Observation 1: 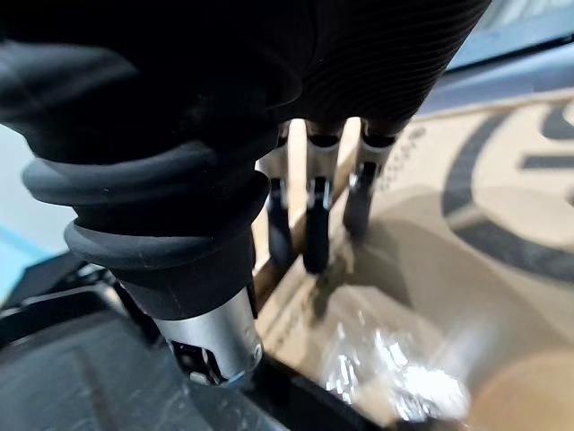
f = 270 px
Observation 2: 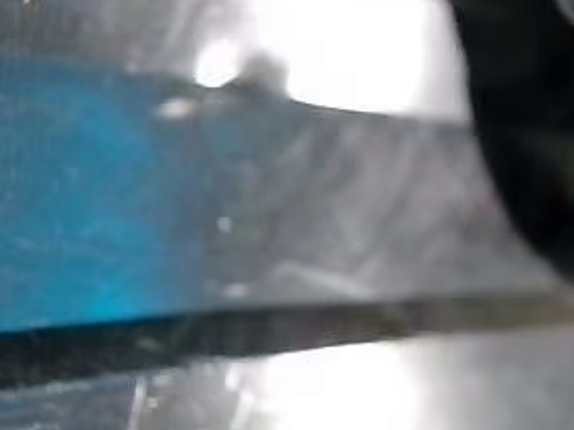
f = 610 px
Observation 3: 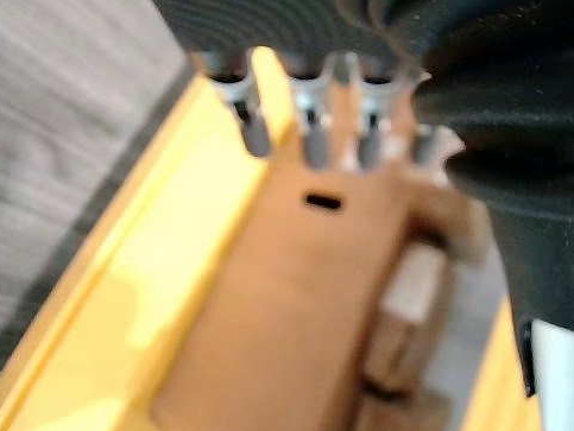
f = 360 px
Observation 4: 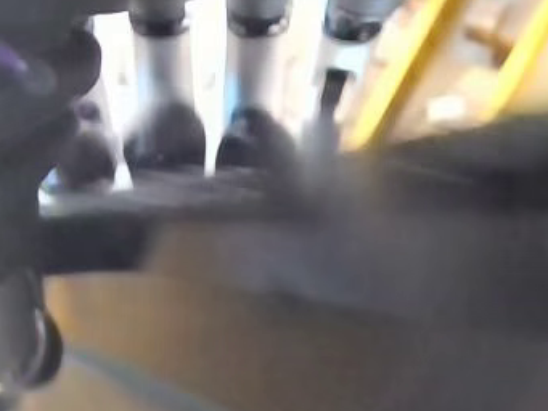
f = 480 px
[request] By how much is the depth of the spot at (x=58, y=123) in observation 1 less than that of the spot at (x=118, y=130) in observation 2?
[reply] 22 millimetres
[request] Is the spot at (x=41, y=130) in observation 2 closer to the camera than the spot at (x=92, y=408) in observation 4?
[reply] yes
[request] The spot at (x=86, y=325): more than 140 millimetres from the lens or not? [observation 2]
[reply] no
